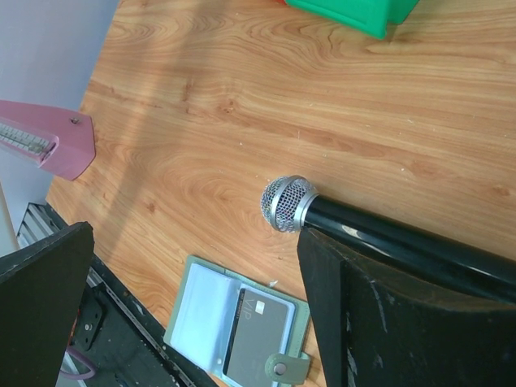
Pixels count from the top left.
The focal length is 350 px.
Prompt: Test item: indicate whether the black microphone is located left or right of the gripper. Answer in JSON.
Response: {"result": "right"}

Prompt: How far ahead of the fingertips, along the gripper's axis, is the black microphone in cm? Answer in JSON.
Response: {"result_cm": 2.7}

